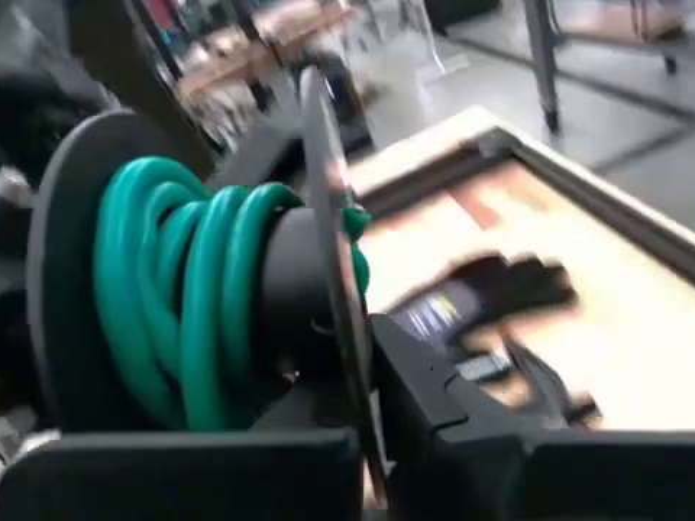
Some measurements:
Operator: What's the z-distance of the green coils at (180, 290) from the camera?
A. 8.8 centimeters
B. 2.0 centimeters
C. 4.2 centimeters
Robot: A
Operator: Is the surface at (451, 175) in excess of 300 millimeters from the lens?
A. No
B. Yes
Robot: B
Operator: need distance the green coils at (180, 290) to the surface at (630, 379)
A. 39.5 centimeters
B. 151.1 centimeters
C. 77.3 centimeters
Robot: A
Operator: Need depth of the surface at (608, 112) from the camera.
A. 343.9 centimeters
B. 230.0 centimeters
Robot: B
